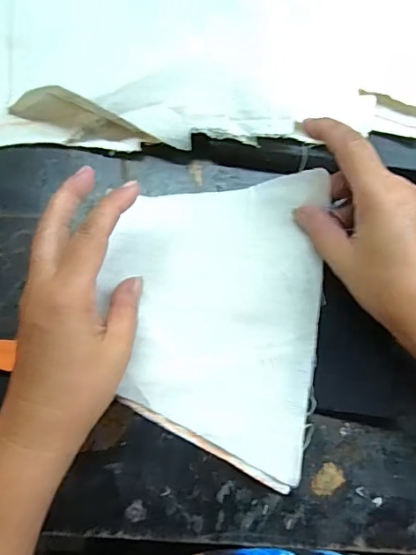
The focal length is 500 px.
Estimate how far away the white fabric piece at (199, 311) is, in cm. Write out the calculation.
Endpoints: (280, 176), (280, 493)
True span: about 21.8 cm
Apparent span = 493 - 176 = 317 px
Depth = focal length * true span / apparent span = 500 * 21.8 / 317 = 34.4 cm
